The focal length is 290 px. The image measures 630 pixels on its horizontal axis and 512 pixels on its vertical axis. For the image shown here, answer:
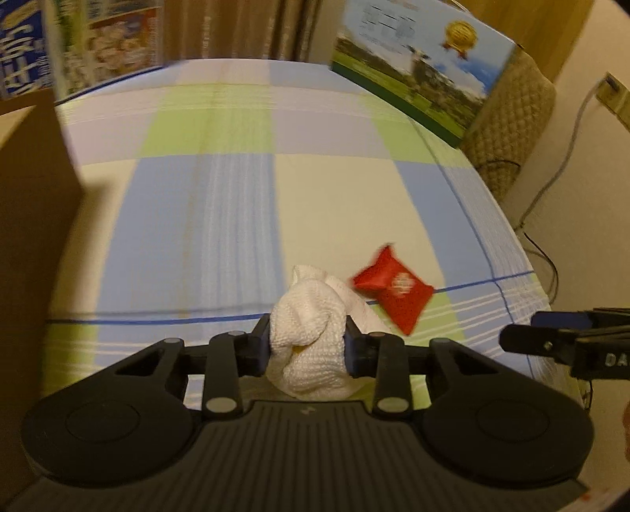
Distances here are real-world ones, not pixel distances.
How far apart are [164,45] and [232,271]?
40.9 cm

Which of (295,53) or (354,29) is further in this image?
(295,53)

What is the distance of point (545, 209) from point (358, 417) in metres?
0.87

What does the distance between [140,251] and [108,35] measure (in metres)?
0.35

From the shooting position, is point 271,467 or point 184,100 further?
point 184,100

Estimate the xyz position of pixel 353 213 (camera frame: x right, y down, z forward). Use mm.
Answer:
(42, -34, 269)

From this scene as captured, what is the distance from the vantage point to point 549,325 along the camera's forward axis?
16.3cm

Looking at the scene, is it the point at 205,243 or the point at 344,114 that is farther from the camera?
the point at 344,114

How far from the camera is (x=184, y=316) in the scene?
185 millimetres

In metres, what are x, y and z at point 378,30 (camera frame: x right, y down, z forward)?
(0.110, -0.343, 0.355)

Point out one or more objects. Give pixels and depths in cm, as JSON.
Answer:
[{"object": "bunched white sock", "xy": [311, 339], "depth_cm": 12.1}, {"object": "red snack packet", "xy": [393, 294], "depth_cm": 20.8}]

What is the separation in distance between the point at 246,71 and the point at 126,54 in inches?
7.90

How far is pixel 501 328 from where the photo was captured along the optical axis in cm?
23.1

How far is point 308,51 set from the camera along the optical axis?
1.08 m

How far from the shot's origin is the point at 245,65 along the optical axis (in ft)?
1.37

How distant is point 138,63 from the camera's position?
1.096 ft

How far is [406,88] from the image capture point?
0.39m

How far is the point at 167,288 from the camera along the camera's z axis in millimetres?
193
